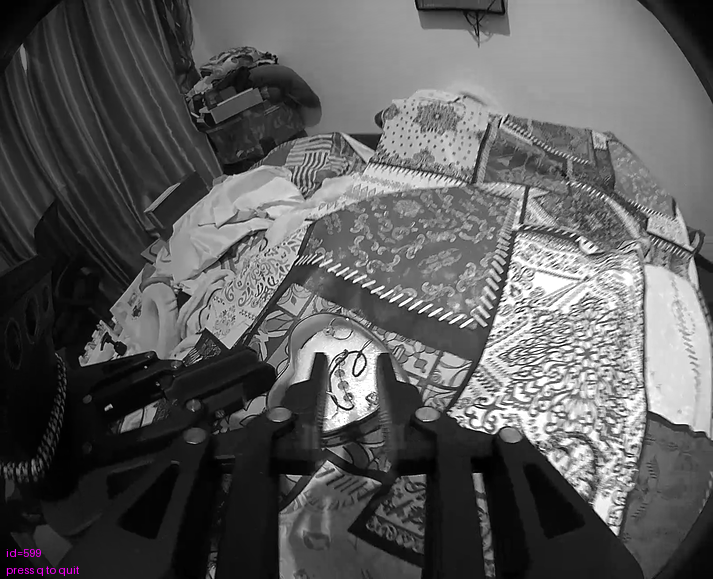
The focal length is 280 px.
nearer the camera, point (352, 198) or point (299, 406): point (299, 406)
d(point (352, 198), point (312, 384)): 46.2 centimeters
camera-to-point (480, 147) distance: 46.4 centimeters
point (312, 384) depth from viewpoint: 10.3 centimeters
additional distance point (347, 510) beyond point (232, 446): 5.1 centimeters
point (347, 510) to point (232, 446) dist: 9.8 centimeters
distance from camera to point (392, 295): 26.2 centimeters
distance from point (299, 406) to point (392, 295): 18.7 centimeters
